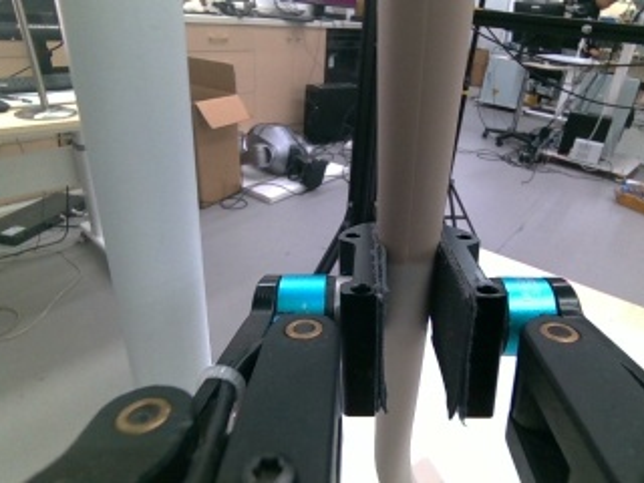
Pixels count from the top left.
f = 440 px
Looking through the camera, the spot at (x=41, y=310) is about 1.55 meters away.
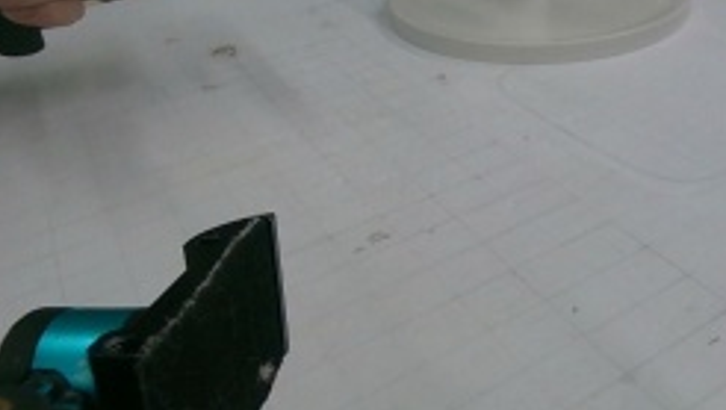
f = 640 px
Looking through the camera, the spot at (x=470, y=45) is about 0.38 meters away.
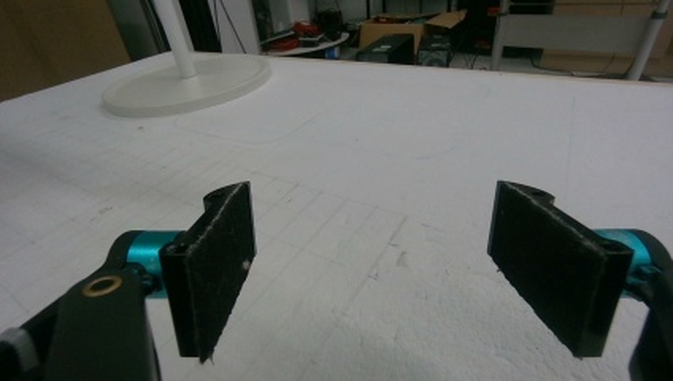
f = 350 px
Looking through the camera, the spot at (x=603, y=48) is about 1.50 meters away.
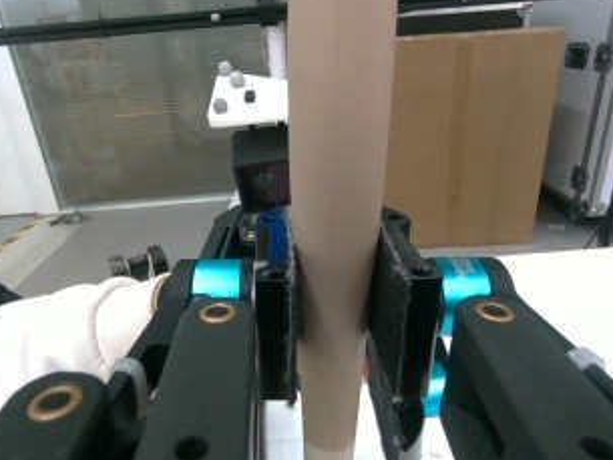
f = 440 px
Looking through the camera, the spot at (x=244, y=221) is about 0.19 meters away.
